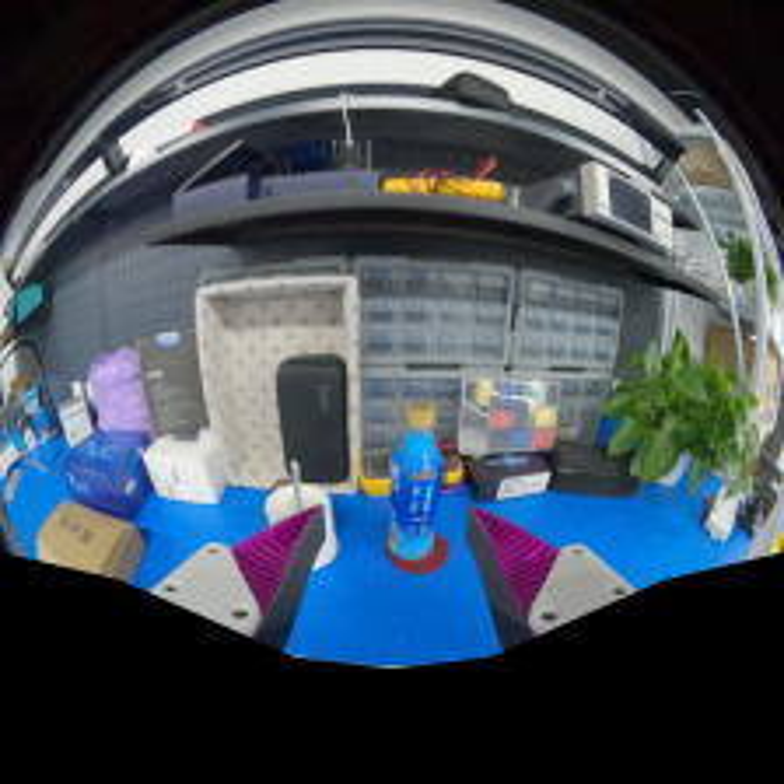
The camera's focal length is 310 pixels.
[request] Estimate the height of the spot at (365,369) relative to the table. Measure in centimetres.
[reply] It's 19.5 centimeters up.
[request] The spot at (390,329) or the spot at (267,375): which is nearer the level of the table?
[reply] It's the spot at (267,375).
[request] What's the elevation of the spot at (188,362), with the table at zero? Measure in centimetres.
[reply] Its height is 22.6 centimeters.
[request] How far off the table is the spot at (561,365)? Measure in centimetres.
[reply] Its height is 20.7 centimeters.
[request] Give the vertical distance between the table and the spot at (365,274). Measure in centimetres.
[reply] Its height is 35.8 centimeters.
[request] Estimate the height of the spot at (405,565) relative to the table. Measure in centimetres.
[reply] Its height is 0.0 centimeters.
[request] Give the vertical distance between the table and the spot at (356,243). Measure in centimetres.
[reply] It's 43.2 centimeters up.
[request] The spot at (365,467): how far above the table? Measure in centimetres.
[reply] Its height is 4.2 centimeters.
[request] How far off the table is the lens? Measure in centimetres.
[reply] The camera is at 34.2 centimeters.
